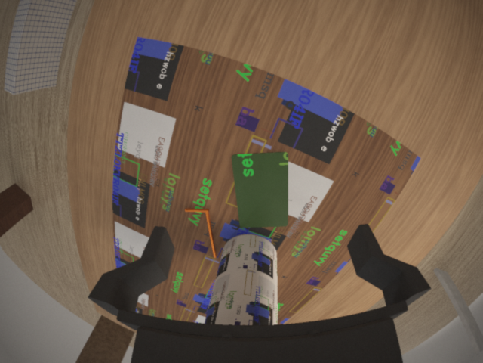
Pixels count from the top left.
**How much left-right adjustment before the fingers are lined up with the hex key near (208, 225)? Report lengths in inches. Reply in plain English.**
The side offset from the fingertips to the hex key near (208, 225) works out to 2.1in to the left.

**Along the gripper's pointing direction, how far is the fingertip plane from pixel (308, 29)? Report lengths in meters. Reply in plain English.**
In the gripper's forward direction, the gap from the tips to pixel (308, 29) measures 0.125m.

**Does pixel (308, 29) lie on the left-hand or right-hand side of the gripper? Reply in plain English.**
The side of the gripper that pixel (308, 29) is on is the right.

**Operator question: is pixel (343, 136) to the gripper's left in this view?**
No

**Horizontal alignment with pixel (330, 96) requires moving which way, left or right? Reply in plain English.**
To bring the tool in line with pixel (330, 96), nudge it right.

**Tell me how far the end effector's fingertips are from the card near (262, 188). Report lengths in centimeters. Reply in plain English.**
The distance separating the card near (262, 188) from the fingertips is 10.1cm.

